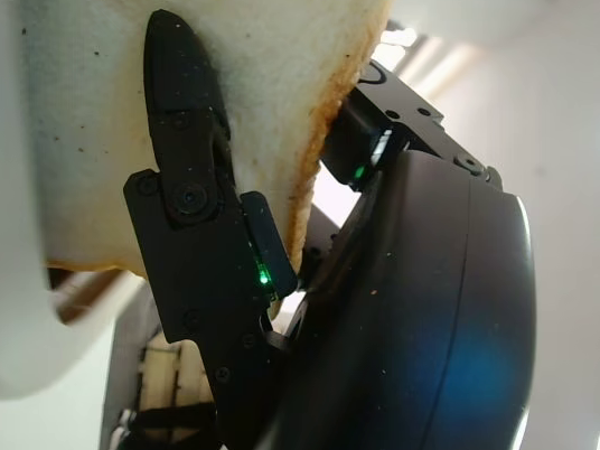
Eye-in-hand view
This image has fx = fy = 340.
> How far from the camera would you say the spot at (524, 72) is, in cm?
~226.8 cm
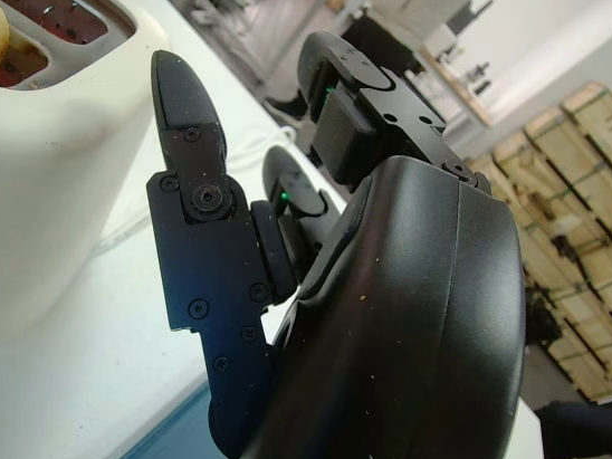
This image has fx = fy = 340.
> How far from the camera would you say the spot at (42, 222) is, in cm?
~10.9 cm
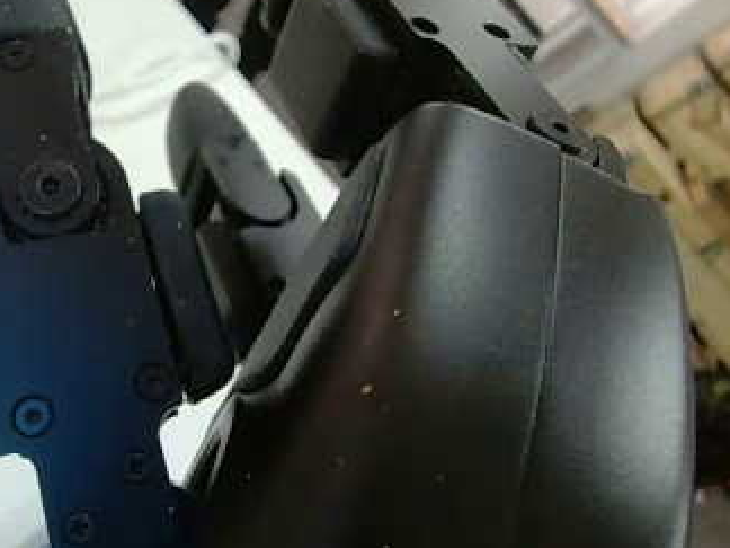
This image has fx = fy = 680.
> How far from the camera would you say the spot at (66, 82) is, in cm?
~7.4 cm
